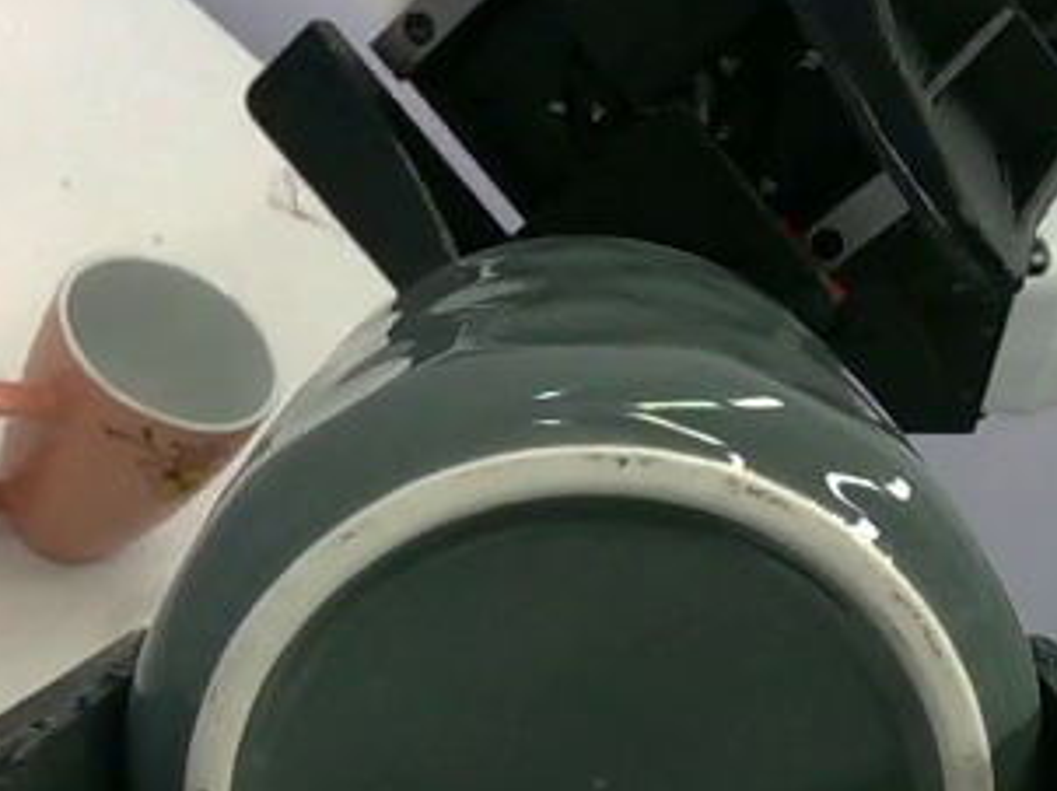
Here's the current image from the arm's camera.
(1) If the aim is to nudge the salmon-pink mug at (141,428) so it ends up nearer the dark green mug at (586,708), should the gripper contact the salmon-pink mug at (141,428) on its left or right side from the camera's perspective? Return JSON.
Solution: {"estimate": "left"}
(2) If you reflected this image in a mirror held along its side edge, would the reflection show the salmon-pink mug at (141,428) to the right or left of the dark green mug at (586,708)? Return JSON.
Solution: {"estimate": "right"}
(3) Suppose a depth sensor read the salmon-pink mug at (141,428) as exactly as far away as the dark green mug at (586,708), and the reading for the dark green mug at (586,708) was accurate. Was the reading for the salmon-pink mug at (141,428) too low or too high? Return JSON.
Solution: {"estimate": "too low"}
